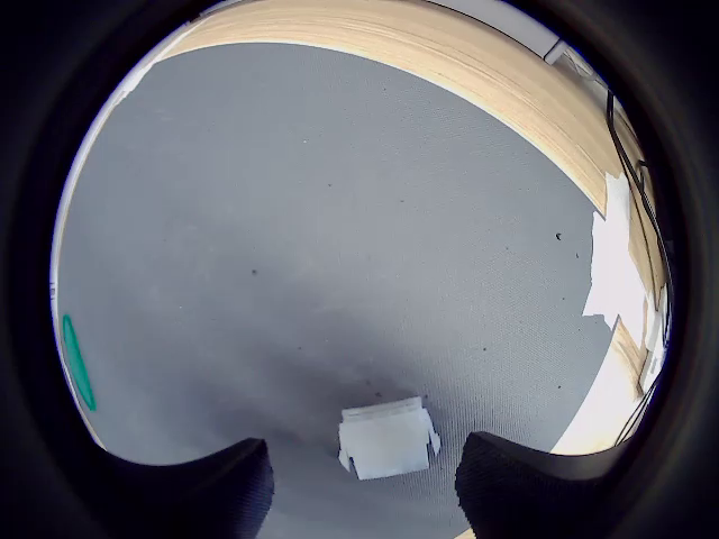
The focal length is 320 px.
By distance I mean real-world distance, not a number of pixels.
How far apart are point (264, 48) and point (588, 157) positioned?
158 mm

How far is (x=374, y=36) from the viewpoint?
92mm

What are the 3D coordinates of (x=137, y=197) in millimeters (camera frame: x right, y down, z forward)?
(-97, -35, 92)

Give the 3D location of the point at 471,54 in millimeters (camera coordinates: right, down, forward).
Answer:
(49, -101, 91)

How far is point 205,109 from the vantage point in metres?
0.092

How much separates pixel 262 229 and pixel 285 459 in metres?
0.078

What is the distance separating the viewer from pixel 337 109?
9.1 cm

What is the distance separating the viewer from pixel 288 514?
0.089 m

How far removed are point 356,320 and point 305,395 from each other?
0.028 meters

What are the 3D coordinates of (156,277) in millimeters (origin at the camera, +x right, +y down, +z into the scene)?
(-76, 0, 91)

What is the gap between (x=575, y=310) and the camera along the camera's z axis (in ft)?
0.288

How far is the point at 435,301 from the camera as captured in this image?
0.089 meters

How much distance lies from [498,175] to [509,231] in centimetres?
1.9

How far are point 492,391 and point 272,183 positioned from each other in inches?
3.77

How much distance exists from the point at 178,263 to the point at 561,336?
0.137 meters

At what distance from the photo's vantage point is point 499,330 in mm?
88

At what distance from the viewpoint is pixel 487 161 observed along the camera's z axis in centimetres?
9.0

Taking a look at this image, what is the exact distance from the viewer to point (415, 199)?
0.090 metres
